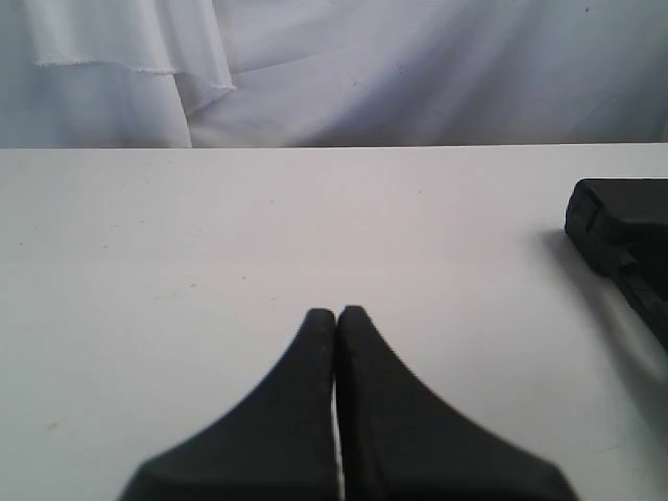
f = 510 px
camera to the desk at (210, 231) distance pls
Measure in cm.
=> It's 50.7 cm away.
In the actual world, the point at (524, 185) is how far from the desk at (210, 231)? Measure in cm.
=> Best guess: 34.4 cm.
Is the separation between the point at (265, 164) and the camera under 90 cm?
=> yes
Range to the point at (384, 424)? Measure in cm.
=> It's 6.9 cm away.
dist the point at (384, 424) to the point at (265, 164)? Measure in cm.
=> Around 58.7 cm, point to point.
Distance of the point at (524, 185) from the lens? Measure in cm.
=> About 57.3 cm from the camera.
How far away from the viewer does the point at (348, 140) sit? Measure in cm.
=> About 90.7 cm.
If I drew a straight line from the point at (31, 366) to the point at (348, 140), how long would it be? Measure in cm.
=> They're about 64.6 cm apart.
